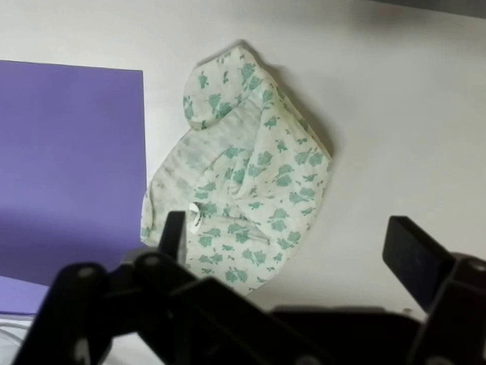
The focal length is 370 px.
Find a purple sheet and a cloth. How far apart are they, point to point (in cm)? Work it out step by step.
Purple sheet: pixel (19, 133), depth ≈ 36.9 cm
Cloth: pixel (244, 171), depth ≈ 36.0 cm
Gap across the image ≈ 22.6 cm
Depth gap = 36.9 - 36.0 = 0.9 cm
Distance = √(gap across the image² + depth gap²) = √(22.6² + 0.9²) = 22.6 cm
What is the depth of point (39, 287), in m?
0.444
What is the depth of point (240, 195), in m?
0.350
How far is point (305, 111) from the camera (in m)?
0.366
